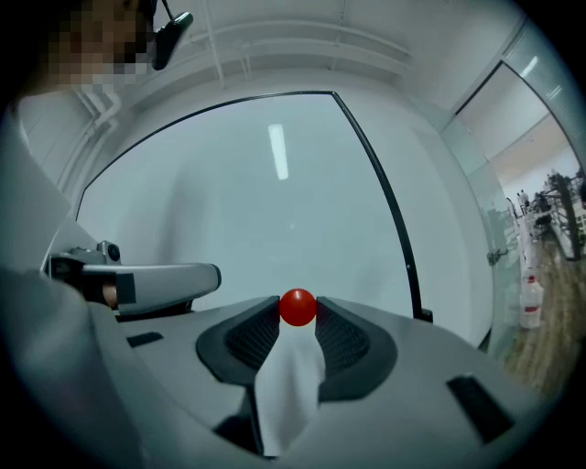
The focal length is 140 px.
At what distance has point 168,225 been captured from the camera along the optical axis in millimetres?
186

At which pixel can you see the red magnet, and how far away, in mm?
[298,306], 101 mm

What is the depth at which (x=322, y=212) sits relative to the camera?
19.7cm

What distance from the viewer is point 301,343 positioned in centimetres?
15.2

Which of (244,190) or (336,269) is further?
(244,190)

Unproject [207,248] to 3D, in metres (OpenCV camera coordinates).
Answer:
(-0.128, 0.024, 0.179)

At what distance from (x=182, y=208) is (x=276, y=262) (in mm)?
185

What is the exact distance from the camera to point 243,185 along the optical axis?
0.205m

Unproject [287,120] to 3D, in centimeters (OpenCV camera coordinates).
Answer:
(-1.9, -23.9, 24.8)

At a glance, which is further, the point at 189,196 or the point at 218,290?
the point at 189,196

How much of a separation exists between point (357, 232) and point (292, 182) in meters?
0.123

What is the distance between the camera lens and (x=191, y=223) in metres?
0.188

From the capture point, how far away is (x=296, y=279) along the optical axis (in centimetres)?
17.3

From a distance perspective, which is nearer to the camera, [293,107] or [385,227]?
[385,227]

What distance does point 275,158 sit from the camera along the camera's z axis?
8.63 inches

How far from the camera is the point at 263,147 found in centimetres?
22.6

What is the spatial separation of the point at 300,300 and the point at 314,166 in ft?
0.665

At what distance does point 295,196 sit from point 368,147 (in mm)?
193
